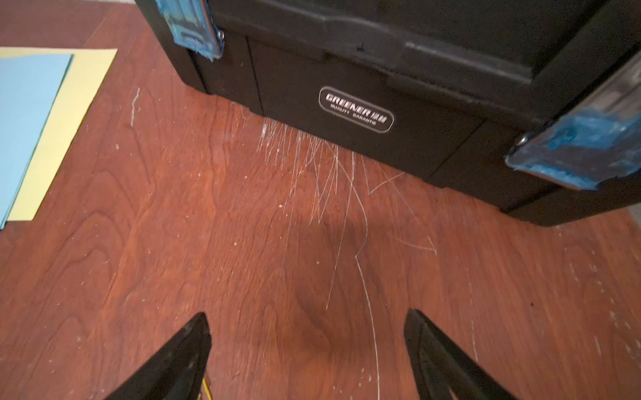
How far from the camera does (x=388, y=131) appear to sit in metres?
0.170

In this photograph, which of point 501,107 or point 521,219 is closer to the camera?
point 501,107

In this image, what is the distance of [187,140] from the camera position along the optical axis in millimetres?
219

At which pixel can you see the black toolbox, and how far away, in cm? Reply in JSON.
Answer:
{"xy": [347, 69], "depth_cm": 14.1}

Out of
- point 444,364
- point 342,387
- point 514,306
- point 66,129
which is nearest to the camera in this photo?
point 444,364

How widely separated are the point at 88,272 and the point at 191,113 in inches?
6.07

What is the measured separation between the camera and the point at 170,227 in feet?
0.607

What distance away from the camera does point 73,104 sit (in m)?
0.233

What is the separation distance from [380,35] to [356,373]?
0.631 ft

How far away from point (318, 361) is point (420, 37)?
19.1cm

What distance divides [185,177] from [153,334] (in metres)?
0.116

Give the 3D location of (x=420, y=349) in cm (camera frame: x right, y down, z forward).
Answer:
(4.0, 5.1, 8.1)

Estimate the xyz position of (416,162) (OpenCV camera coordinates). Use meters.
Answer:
(0.089, -0.027, 0.186)

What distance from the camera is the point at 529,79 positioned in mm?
108

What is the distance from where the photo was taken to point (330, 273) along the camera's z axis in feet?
0.571

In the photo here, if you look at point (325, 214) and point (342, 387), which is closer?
point (342, 387)

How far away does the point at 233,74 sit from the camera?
0.196 m

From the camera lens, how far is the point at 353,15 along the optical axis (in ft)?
0.392
